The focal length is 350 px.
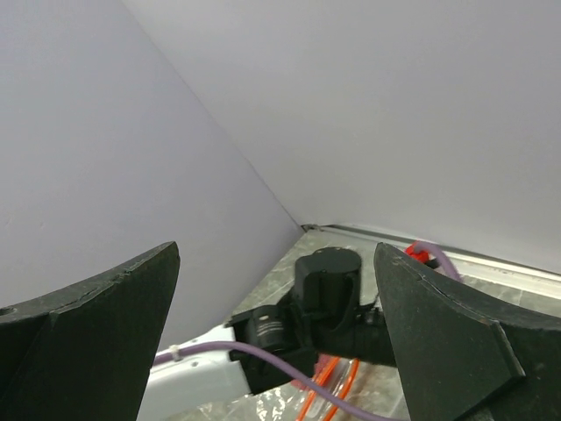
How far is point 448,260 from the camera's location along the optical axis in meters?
0.320

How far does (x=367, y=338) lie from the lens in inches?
13.99

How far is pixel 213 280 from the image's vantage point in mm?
850

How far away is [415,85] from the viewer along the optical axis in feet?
1.339

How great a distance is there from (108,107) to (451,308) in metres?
0.784

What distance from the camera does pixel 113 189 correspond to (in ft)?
2.365

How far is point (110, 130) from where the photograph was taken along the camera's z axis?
0.711 metres

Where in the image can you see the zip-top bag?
(338, 395)

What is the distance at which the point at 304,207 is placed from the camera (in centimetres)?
87.7

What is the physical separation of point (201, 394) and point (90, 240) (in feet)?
1.644

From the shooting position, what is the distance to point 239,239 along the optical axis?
885mm

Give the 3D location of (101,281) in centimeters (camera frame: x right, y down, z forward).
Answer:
(-5.3, 2.1, 9.7)

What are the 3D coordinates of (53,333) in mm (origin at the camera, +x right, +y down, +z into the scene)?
(-49, 26, 71)

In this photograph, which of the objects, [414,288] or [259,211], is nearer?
[414,288]

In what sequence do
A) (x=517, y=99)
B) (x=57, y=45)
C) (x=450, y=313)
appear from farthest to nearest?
(x=57, y=45) → (x=517, y=99) → (x=450, y=313)

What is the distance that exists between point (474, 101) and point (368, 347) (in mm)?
287

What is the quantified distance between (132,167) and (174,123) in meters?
0.137

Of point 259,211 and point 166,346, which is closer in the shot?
point 166,346
